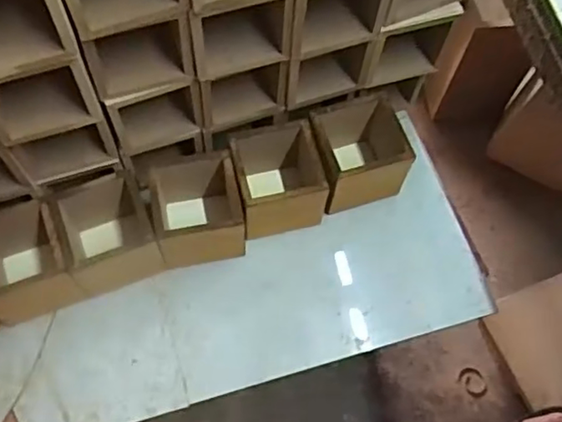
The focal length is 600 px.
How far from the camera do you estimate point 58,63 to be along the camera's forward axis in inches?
17.72

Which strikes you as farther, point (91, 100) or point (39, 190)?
point (39, 190)

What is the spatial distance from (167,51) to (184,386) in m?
0.338

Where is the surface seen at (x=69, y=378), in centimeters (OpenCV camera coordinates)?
(-22.3, 17.6, 61.6)

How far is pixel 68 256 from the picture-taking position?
1.906 feet

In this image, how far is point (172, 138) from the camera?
63.8cm

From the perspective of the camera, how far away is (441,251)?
0.715 m

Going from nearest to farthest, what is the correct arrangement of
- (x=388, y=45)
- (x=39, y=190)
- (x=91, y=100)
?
(x=91, y=100), (x=39, y=190), (x=388, y=45)

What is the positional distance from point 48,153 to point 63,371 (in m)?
0.230

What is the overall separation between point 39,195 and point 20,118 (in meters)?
0.120

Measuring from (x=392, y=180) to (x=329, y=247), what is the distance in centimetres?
10.8

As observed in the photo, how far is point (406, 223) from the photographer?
724mm

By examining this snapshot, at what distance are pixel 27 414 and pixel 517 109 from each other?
1114 mm

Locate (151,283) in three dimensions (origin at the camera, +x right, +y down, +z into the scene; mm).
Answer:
(-146, 82, 665)

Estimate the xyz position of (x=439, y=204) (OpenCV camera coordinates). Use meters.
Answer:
(0.191, -0.008, 0.736)

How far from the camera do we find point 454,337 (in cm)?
117.3

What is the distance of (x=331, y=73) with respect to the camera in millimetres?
666

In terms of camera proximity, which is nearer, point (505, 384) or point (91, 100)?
point (91, 100)

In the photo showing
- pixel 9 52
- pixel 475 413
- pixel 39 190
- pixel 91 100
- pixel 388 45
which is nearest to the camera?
pixel 9 52

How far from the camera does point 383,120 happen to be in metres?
0.681

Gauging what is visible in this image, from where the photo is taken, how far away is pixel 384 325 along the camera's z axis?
66.1 centimetres

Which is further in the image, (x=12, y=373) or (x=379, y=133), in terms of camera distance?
(x=379, y=133)

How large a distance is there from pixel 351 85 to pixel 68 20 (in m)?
0.332
